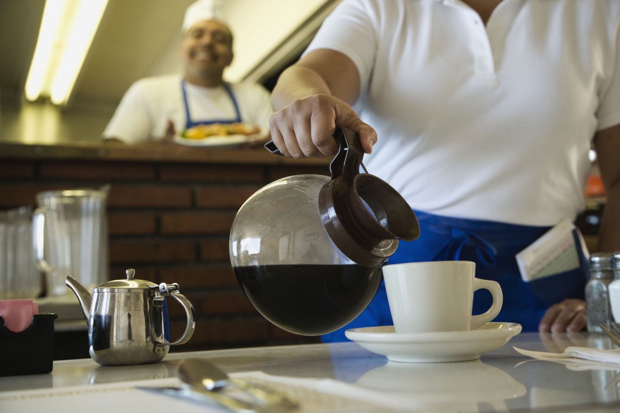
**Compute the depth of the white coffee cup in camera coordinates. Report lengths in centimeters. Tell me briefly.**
It's roughly 81.4 centimeters from the lens.

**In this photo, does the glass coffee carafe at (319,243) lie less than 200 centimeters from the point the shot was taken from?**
Yes

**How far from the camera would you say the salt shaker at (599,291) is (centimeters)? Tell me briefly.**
I'd estimate 109.5 centimeters.

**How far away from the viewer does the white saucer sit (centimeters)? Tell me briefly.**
76.8 centimeters or so.

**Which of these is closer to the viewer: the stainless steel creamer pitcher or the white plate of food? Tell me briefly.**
It's the stainless steel creamer pitcher.

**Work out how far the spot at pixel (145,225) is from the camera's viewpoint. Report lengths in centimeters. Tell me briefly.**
I'd estimate 198.0 centimeters.

